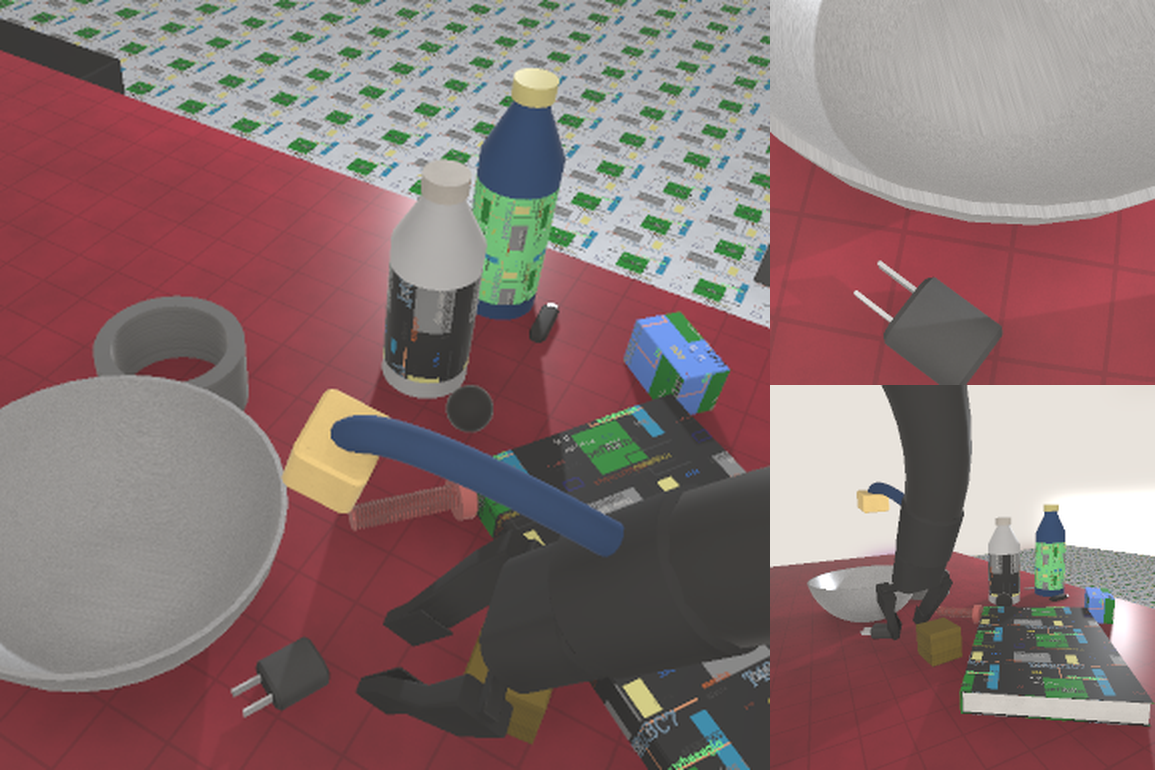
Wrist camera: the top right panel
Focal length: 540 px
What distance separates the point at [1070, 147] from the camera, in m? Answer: 0.199 m
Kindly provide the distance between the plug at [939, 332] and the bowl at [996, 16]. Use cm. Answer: 13.8 cm
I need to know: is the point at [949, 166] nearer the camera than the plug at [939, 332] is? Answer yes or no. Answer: no
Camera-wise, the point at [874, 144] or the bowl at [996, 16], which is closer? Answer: the point at [874, 144]
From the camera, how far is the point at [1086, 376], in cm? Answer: 17.7 cm
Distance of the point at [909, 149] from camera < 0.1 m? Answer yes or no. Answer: no
